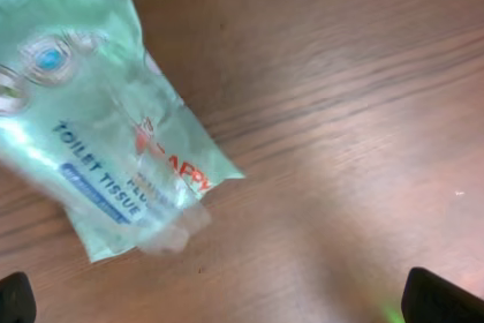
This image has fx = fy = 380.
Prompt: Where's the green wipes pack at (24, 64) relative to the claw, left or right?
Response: left

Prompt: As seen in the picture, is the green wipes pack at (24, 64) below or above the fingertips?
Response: above

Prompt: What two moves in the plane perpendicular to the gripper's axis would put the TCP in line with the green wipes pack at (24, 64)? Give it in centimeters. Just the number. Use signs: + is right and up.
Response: -5.5, 5.0

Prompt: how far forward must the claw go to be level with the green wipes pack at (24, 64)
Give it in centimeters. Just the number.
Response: 3.7

